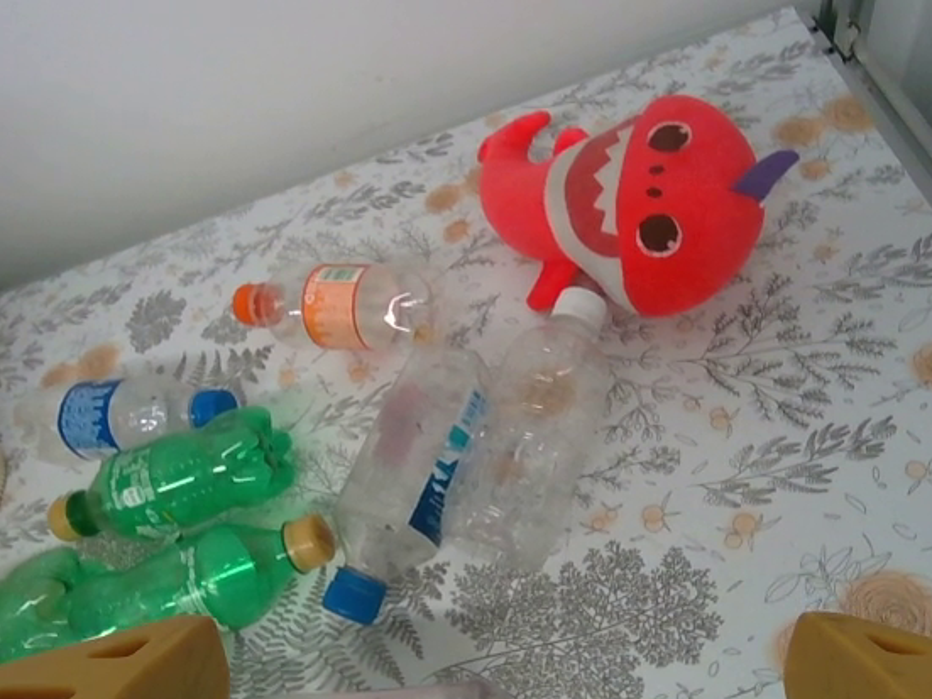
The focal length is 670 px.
To stack the green bottle located at <159, 489> on top of the red plush toy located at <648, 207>, which way across the picture must the green bottle located at <159, 489> be moved, left or right? -> right
From the camera's view, which of the two is not the rightmost: the red plush toy or the green bottle located at <159, 489>? -> the green bottle
